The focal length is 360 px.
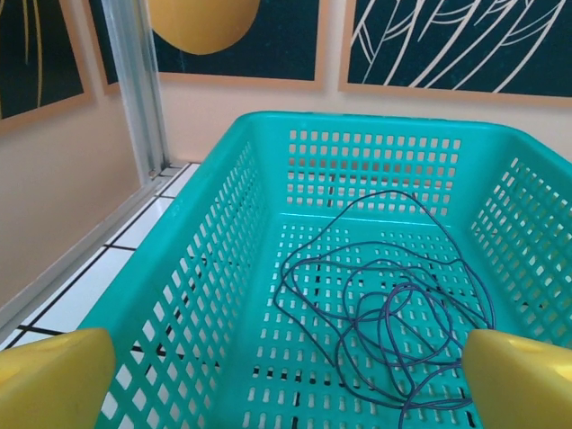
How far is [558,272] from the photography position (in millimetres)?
229

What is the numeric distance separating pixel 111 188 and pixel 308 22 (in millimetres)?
321

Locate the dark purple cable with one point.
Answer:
(384, 305)

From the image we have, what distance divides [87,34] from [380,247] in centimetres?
39.6

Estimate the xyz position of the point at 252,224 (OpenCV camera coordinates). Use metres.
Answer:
(-0.029, 0.009, 0.307)

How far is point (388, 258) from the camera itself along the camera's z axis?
1.058 ft

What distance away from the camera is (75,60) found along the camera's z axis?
0.386 metres

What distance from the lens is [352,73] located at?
1.455 feet

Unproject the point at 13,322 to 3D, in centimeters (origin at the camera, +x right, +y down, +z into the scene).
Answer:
(-20.0, 7.9, 25.6)

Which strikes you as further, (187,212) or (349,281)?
(349,281)

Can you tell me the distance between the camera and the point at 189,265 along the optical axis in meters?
0.185

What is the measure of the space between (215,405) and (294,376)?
5.1 cm

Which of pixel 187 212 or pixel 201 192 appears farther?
pixel 201 192

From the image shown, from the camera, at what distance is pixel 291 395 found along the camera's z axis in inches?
8.21

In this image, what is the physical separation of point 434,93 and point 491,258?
0.231 meters

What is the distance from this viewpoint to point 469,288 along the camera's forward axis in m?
0.292

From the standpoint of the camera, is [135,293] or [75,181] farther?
[75,181]

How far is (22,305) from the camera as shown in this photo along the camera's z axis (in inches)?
11.06

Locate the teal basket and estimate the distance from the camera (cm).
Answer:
(258, 152), 34.3 cm
